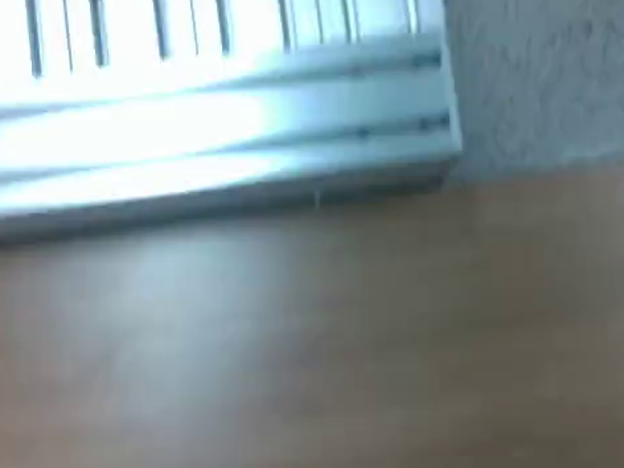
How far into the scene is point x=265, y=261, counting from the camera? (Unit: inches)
17.1 inches
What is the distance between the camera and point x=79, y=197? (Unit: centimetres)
38.0 centimetres
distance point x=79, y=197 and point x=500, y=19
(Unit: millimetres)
954 millimetres
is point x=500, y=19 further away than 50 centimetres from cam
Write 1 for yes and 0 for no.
1
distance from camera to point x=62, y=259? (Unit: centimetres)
43.4 centimetres
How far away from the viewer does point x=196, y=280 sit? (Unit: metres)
0.432 metres
